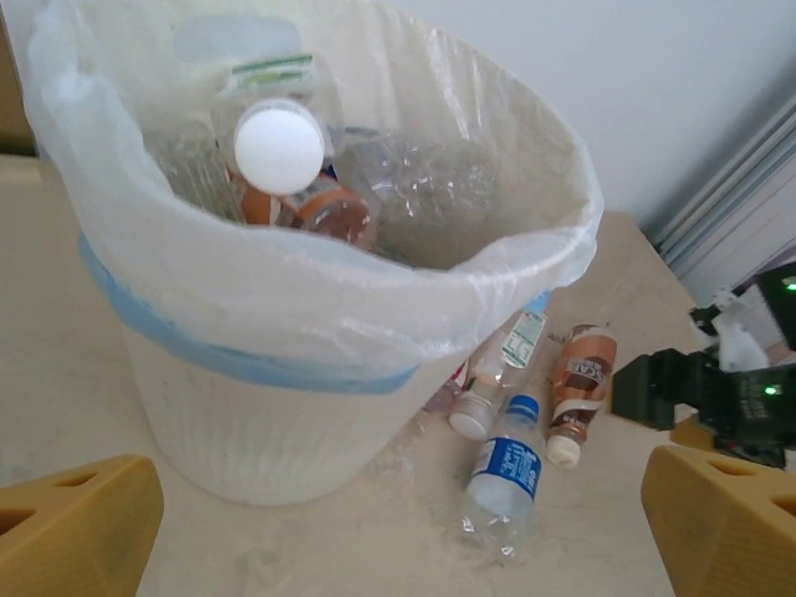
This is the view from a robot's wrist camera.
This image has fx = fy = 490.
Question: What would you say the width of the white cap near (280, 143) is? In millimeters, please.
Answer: 39 mm wide.

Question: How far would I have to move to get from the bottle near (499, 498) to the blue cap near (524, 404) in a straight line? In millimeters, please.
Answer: approx 110 mm

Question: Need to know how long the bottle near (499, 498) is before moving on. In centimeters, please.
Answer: I make the bottle near (499, 498) about 14.6 cm.

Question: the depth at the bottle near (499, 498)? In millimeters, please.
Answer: Close to 398 mm.

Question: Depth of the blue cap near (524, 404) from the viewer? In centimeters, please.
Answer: I'd say 48.1 cm.

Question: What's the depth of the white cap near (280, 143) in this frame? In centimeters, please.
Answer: 21.1 cm, roughly.

